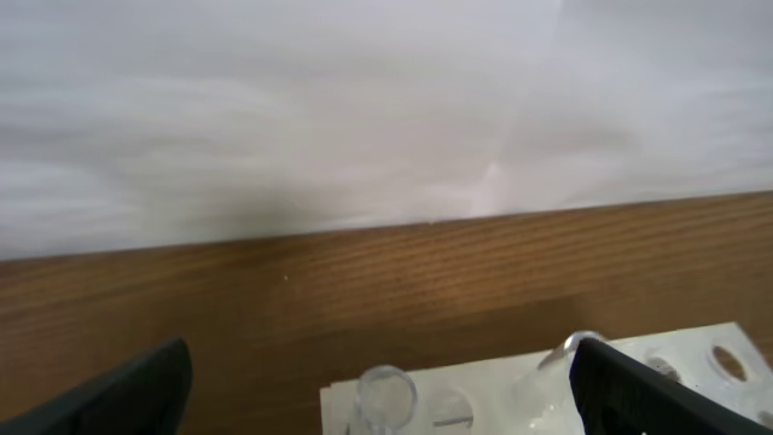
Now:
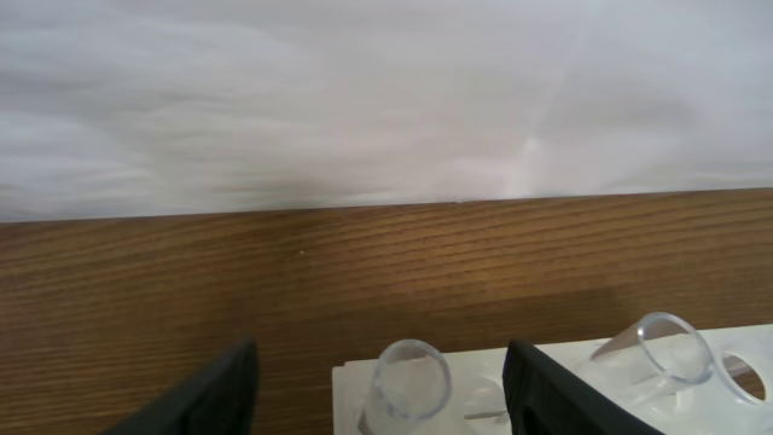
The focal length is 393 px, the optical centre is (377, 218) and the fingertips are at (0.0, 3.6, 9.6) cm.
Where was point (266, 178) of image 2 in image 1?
[250, 209]
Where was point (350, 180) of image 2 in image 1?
[329, 208]
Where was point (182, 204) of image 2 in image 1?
[170, 236]
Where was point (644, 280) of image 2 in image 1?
[598, 289]
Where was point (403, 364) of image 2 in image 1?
[380, 383]
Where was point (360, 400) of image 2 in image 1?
[345, 417]
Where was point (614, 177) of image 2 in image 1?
[567, 193]
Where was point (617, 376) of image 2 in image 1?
[560, 382]
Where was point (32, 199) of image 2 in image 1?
[25, 238]
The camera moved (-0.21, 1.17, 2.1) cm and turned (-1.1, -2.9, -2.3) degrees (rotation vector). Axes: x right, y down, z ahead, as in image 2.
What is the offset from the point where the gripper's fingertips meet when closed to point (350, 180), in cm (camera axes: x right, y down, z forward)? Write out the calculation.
Same point in image 1: (329, 208)
Lens distortion: small
With the camera's turn undone = (329, 208) rotated by (1.1, 2.9, 2.3) degrees = (350, 199)
Parallax in y = 199 - 180 = 19 px
Pixels from centre = 199 - 218 = -19 px
Depth = (focal length × move down - pixels from centre × move ahead) / parallax = (393 × 1.17 - (-19) × 2.1) / 19 = (459.81 - (-39.9)) / 19 = 499.71 / 19 = 26.3 cm
Right of the camera = (x - centre x) × depth / focal length = (350 - 377) × 26.3 / 393 = -1.8 cm
Down from the camera = (y - centre y) × depth / focal length = (180 - 218) × 26.3 / 393 = -2.5 cm
Offset = (right, down, depth) - fingertips = (-1.8, -2.5, 26.3) - (0.0, 3.6, 9.6) = (-1.8, -6.1, 16.7) cm
Between the fingers? no
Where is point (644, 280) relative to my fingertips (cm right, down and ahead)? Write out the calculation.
Same point in image 1: (598, 289)
Lens distortion: small
With the camera's turn undone = (598, 289) rotated by (1.1, 2.9, 2.3) degrees = (621, 293)
Parallax in x = 621 - 644 = -23 px
Pixels from centre = 621 - 377 = 244 px
Depth = (focal length × move right - pixels from centre × move ahead) / parallax = (393 × (-0.21) - 244 × 2.1) / (-23) = (-82.53 - 512.4) / (-23) = -594.93 / (-23) = 25.9 cm
Right of the camera ≈ 17.8 cm
Down from the camera ≈ 4.1 cm
Offset = (right, down, depth) - fingertips = (17.8, 4.1, 25.9) - (0.0, 3.6, 9.6) = (17.8, 0.5, 16.3) cm
Between the fingers? no
